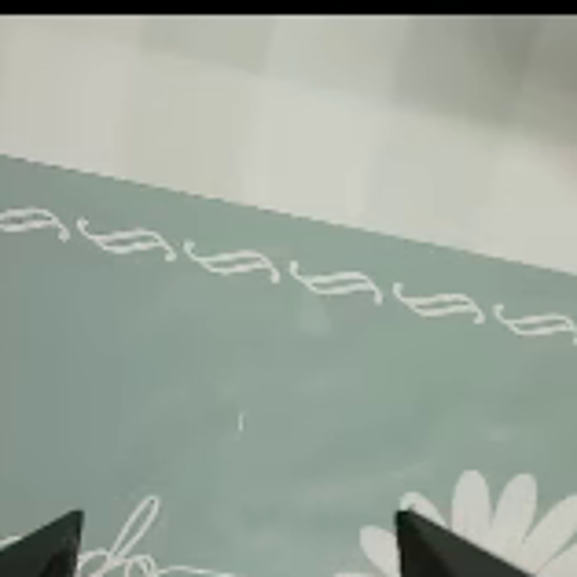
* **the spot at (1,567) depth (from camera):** 15 centimetres
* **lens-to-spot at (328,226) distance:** 28 centimetres
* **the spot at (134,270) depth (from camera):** 28 centimetres
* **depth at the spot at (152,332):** 28 centimetres
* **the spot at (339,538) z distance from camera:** 30 centimetres
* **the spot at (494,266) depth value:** 29 centimetres
